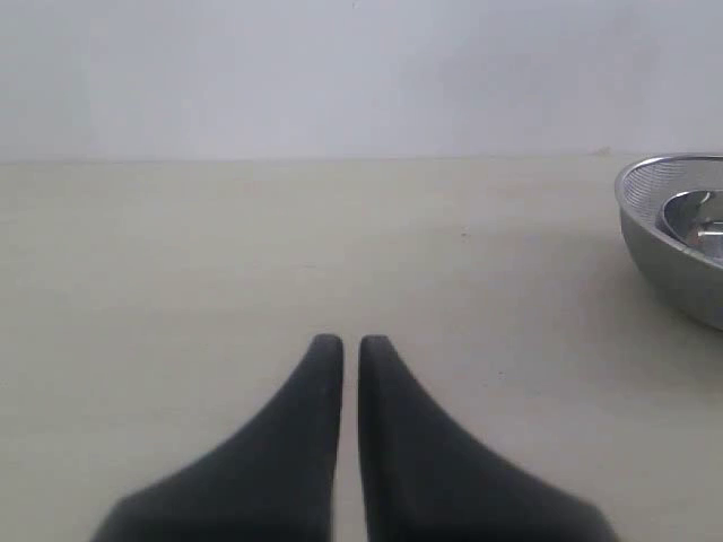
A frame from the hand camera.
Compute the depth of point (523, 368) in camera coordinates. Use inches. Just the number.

14.9

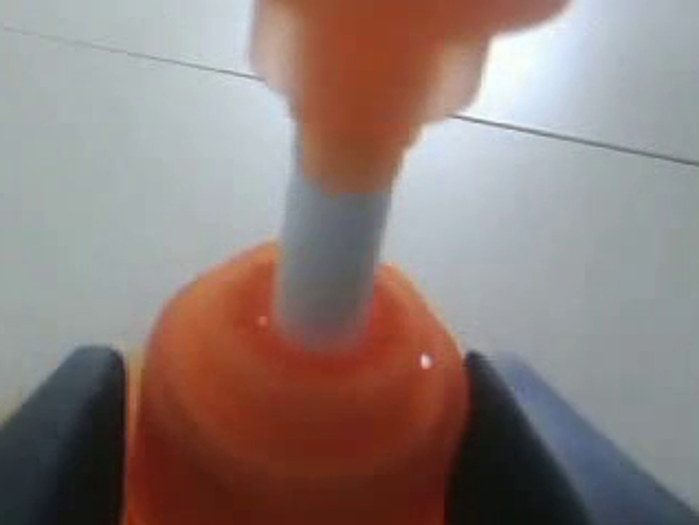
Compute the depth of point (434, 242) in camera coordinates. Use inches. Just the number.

20.1

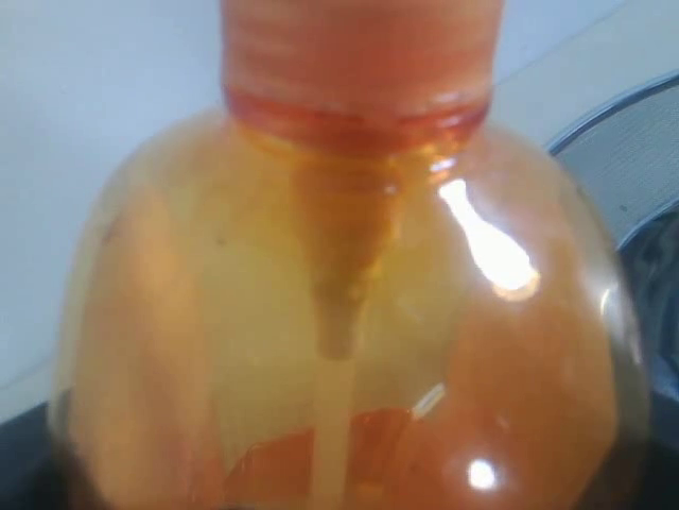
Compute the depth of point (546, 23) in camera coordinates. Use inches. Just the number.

16.7

